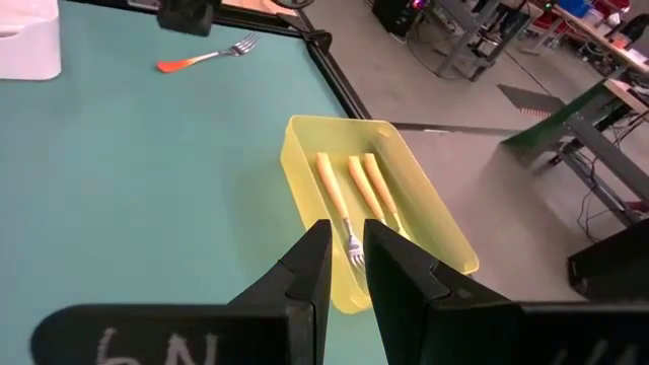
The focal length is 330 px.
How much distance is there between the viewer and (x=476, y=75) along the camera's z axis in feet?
11.304

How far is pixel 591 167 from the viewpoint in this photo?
8.425 ft

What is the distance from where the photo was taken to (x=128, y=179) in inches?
14.04

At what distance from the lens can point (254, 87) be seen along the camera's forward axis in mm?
546

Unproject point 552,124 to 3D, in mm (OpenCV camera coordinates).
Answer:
(1813, -431, 2590)

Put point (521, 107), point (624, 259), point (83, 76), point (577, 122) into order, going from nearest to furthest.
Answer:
1. point (83, 76)
2. point (624, 259)
3. point (577, 122)
4. point (521, 107)

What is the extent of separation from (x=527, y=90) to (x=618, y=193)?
1.883 meters

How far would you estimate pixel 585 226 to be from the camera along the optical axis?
2.516 metres

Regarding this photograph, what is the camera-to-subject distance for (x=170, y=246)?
0.331 meters

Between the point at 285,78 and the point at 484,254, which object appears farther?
the point at 484,254

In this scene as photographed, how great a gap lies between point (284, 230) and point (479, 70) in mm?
3647

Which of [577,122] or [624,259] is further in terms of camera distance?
[577,122]

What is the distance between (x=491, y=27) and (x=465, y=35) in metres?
0.518

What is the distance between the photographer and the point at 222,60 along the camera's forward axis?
55.9 centimetres

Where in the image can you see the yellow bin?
[340, 243]

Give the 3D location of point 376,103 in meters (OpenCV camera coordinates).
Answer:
(0.390, -0.544, 2.403)

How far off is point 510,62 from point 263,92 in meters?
4.749

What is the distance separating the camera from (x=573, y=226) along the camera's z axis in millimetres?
2455
